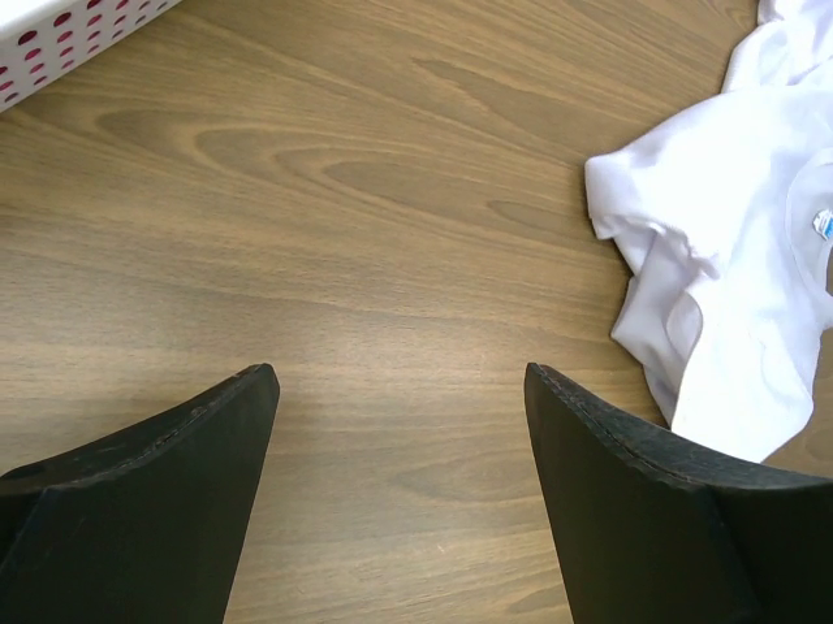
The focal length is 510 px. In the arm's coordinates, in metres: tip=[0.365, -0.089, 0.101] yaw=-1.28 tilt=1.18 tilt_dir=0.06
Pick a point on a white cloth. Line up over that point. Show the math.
White cloth: at (710, 204)
Going straight down, the gripper lands at: (316, 396)
Gap right in the image ≈ 0.243 m
Gap up in the image ≈ 0.126 m
Image right, in the arm's axes = (cos(yaw), sin(yaw)) = (cos(-1.28), sin(-1.28)) = (0.287, -0.958)
Image up, in the arm's axes = (-sin(yaw), cos(yaw)) = (0.958, 0.287)
Move = gap right × image right + gap up × image up = 0.243 × (0.287, -0.958) + 0.126 × (0.958, 0.287) = (0.190, -0.197) m
Goal = tip + move = (0.365, -0.089) + (0.190, -0.197) = (0.555, -0.286) m
Distance to move = √(0.190² + (-0.197)²) = 0.274 m
Lined up before moving (within 0.02 m)? 0.274 ≥ 0.02, so no
